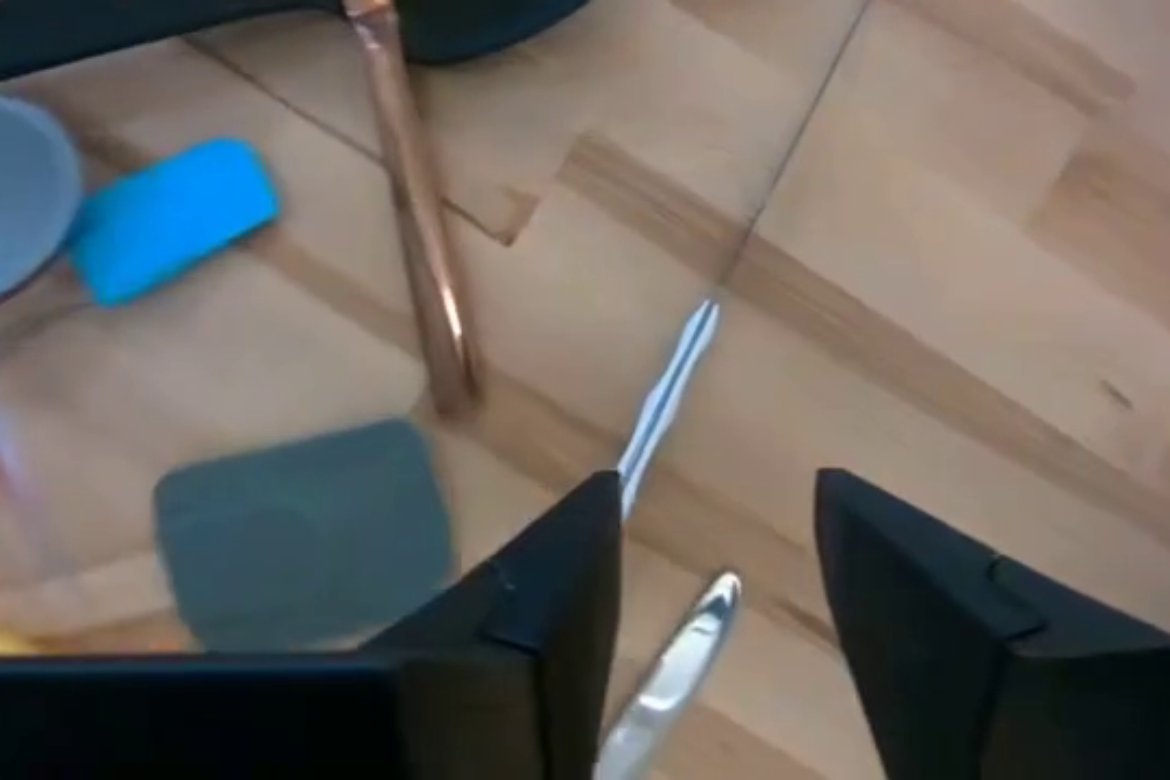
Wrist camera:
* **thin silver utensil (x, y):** (666,412)
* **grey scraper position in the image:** (302,531)
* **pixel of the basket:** Not in view
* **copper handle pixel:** (410,239)
